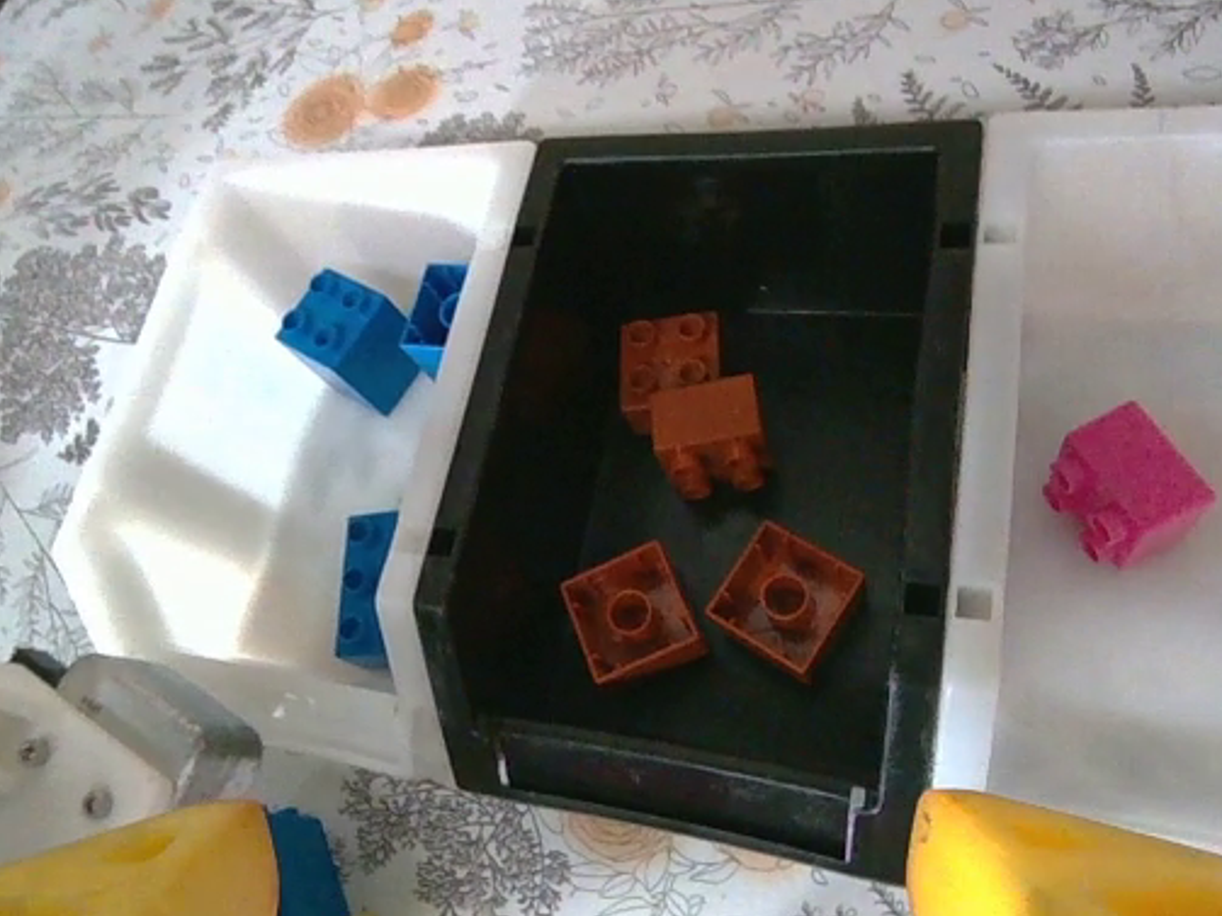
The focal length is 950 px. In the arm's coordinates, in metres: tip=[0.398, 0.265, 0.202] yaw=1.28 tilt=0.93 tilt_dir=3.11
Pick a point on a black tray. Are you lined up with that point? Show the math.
Black tray: pixel (841, 290)
Where the gripper would land if lowered straight down: (807, 897)
Offset right in the picture ≈ 0.033 m
Offset up in the picture ≈ 0.172 m
Picture right, in the arm's axes = (cos(yaw), sin(yaw)) = (cos(1.28), sin(1.28)) = (0.287, 0.958)
Picture up, in the arm's axes = (-sin(yaw), cos(yaw)) = (-0.958, 0.287)
Move = offset right × picture right + offset up × picture up = 0.033 × (0.287, 0.958) + 0.172 × (-0.958, 0.287) = (-0.155, 0.081) m
Goal = tip + move = (0.398, 0.265) + (-0.155, 0.081) = (0.243, 0.346) m
Distance to move = √((-0.155)² + 0.081²) = 0.175 m
Lined up (within 0.02 m)? 0.175 ≥ 0.02, so no
